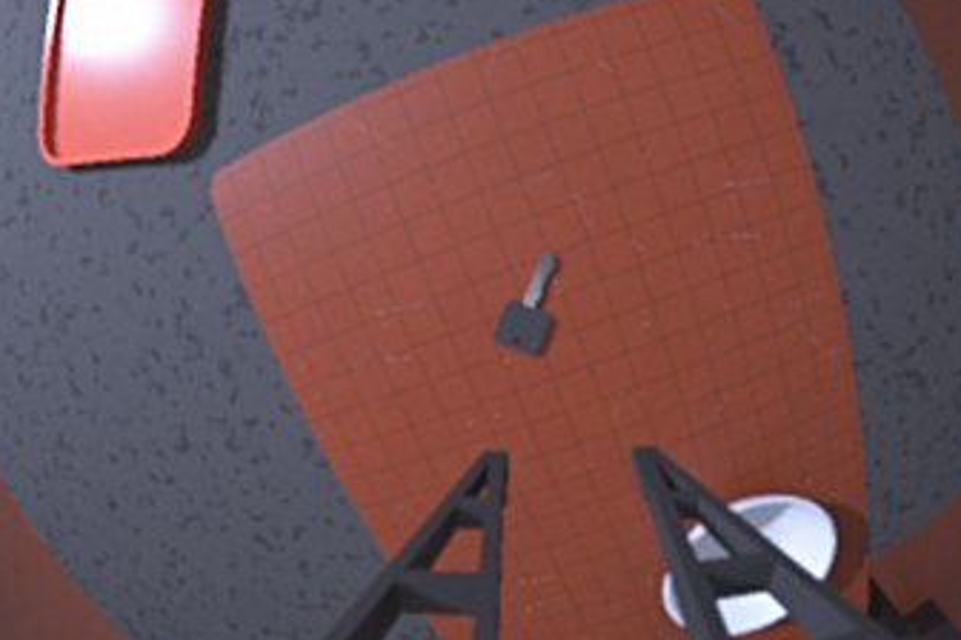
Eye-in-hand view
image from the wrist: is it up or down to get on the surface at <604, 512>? Down.
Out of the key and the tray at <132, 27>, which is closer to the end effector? The key.
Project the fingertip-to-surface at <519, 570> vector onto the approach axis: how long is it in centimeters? 15.9cm.
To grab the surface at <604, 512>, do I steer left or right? Right.
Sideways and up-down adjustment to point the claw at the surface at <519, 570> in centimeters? Left 1.6cm, then down 19.0cm.
